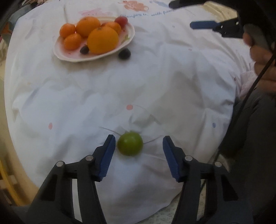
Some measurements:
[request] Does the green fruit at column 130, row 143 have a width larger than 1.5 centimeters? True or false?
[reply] true
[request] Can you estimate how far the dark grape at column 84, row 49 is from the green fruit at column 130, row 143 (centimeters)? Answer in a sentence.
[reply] The Euclidean distance from the green fruit at column 130, row 143 to the dark grape at column 84, row 49 measures 20.0 centimeters.
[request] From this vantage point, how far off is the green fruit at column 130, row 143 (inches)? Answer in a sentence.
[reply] The depth of the green fruit at column 130, row 143 is 4.7 inches.
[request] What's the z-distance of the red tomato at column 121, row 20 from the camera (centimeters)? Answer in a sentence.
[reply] Seen from the camera, the red tomato at column 121, row 20 lies at a depth of 18.5 centimeters.
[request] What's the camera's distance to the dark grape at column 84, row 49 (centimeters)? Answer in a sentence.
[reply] The z-distance from the camera to the dark grape at column 84, row 49 is 17.2 centimeters.
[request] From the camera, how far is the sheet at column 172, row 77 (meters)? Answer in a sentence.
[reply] Seen from the camera, the sheet at column 172, row 77 lies at a depth of 0.174 meters.
